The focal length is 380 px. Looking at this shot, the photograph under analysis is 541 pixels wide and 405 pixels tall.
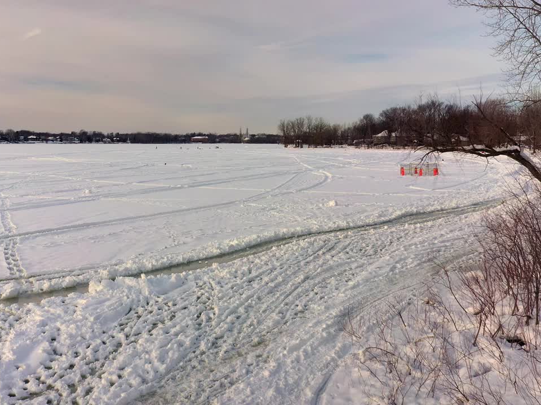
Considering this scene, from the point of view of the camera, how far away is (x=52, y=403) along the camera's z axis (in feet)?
11.8

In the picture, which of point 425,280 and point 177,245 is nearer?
point 425,280

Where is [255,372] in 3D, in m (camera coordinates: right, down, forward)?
(-0.18, 1.87, 4.11)

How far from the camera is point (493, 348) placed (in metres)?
4.33

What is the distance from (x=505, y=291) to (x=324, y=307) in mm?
2365

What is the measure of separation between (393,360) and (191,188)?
14.9m

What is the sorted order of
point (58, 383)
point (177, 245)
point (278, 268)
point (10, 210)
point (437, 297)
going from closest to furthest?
point (58, 383) < point (437, 297) < point (278, 268) < point (177, 245) < point (10, 210)

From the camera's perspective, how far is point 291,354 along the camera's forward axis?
14.6ft

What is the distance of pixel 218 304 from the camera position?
5737mm

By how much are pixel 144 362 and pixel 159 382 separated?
15.8 inches

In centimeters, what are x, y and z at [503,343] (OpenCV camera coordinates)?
(255, 156, 440)

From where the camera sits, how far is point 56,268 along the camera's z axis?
23.5 ft

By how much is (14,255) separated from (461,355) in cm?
849

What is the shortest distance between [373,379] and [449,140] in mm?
4124

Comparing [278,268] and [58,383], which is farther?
[278,268]

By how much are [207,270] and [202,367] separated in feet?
10.1

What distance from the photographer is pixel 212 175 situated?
23715mm

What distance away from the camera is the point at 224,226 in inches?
426

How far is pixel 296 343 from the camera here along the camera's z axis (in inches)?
184

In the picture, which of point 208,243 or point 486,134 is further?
point 208,243

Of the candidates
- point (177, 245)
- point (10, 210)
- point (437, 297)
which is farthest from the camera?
point (10, 210)

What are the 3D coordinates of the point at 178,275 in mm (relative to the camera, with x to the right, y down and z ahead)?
(-1708, 1345, 6776)

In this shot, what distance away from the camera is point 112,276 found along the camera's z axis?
6.90 meters
